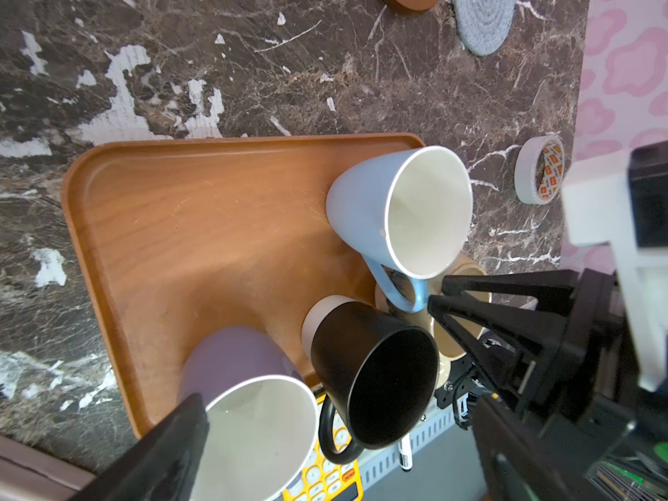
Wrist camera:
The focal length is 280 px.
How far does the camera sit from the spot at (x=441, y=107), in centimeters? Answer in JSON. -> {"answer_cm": 31.7}
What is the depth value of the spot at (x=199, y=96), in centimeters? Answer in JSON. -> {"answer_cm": 20.4}
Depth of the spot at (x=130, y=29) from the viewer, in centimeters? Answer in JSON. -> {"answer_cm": 18.0}
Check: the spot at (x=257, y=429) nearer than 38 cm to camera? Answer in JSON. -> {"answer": true}
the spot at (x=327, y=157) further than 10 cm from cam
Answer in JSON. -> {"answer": true}
